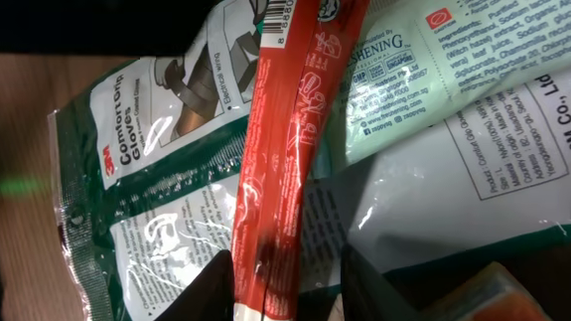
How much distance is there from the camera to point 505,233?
0.308 ft

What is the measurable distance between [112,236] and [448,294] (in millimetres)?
149

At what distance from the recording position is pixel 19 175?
213 mm

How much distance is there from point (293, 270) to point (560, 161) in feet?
0.261

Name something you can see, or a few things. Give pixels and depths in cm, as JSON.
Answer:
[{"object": "orange box", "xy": [492, 303], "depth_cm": 8.0}, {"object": "red packet", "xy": [285, 149], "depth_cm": 8.8}]

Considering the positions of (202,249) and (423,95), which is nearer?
(423,95)

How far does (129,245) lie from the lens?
15.2 centimetres

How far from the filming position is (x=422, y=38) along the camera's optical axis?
8.2 cm

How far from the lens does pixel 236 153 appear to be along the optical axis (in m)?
0.127

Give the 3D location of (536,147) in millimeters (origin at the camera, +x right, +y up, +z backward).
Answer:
(68, 4, -88)

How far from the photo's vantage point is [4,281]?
0.213m

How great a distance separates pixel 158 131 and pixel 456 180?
0.121 meters

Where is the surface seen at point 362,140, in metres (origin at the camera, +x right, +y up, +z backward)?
(0.022, 0.006, -0.091)

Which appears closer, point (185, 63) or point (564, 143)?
point (564, 143)

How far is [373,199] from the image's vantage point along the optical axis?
4.15 inches

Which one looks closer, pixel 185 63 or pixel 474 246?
pixel 474 246

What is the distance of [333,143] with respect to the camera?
95 millimetres

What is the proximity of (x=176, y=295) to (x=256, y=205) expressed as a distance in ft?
0.250
